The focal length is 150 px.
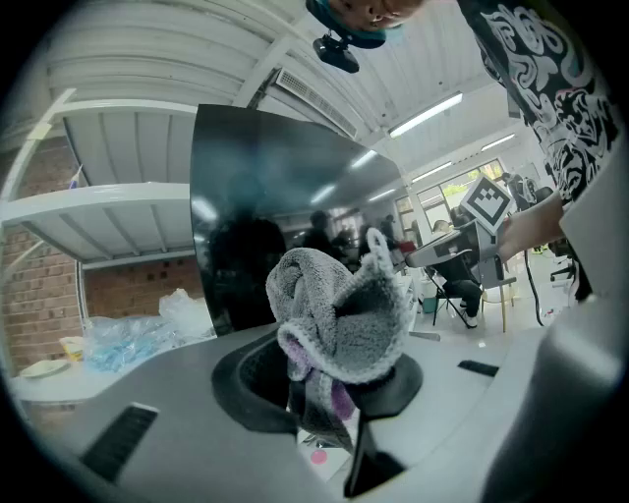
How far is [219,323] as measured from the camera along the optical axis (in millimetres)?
232

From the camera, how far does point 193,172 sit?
0.228 meters

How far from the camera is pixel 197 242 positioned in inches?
9.07

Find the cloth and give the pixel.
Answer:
(339, 314)
